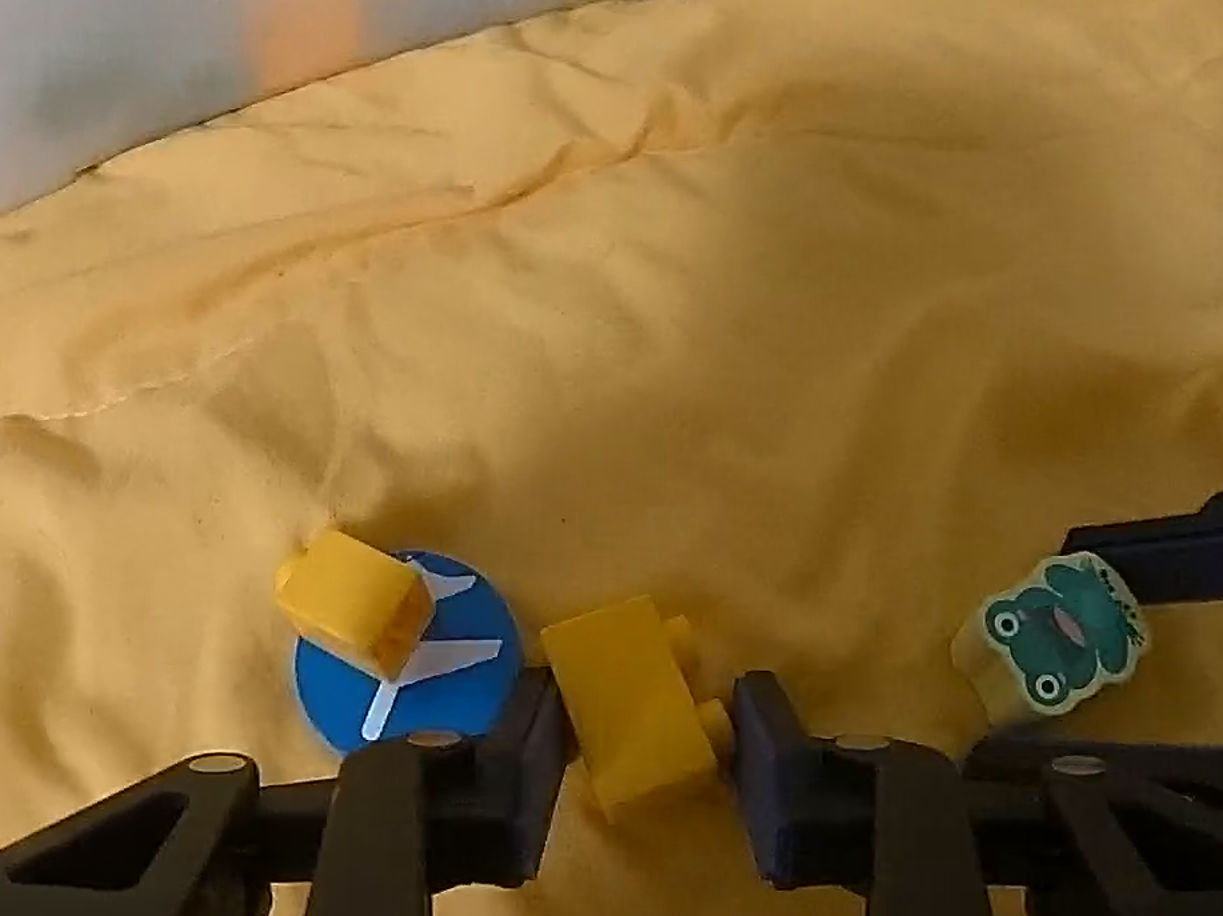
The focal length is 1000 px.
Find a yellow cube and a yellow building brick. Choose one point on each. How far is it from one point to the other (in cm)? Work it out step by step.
Yellow cube: at (355, 622), depth ≈ 14.4 cm
Yellow building brick: at (635, 702), depth ≈ 14.6 cm
Difference across the image ≈ 4.4 cm
Depth difference = 14.6 - 14.4 = 0.2 cm
Straight-line distance = √(difference across the image² + depth difference²) = √(4.4² + 0.2²) = 4.4 cm
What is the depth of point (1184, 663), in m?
0.166
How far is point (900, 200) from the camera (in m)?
0.217
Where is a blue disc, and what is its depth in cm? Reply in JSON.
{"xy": [408, 675], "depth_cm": 15.5}
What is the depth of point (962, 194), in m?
0.221
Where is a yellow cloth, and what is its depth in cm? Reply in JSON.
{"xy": [782, 275], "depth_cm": 20.5}
